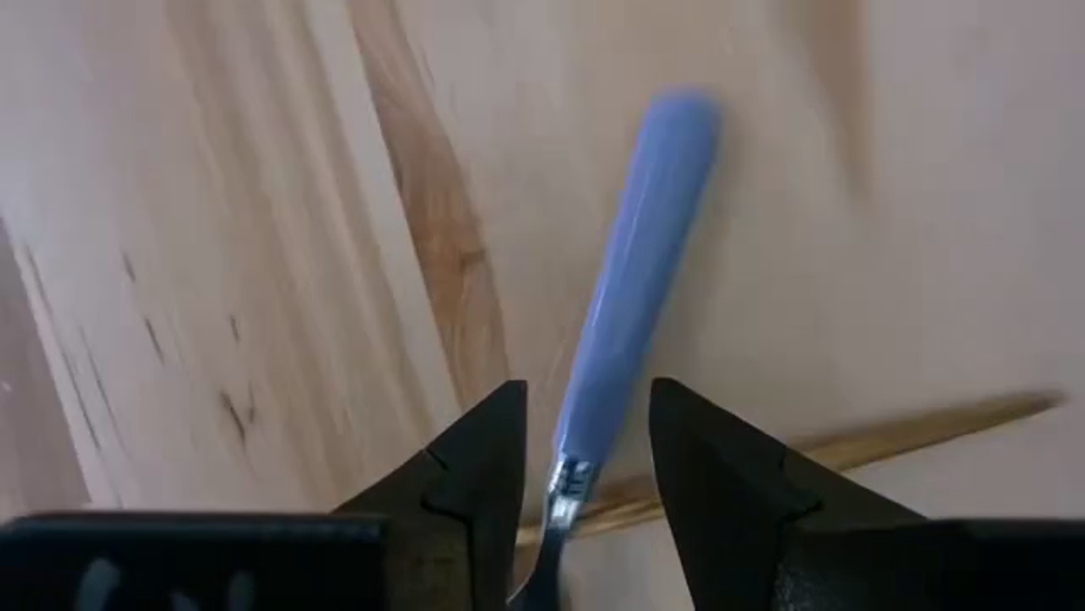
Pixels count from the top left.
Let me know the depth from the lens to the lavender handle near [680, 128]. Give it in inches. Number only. 5
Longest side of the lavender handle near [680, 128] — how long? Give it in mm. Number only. 84
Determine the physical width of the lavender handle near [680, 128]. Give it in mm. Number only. 15
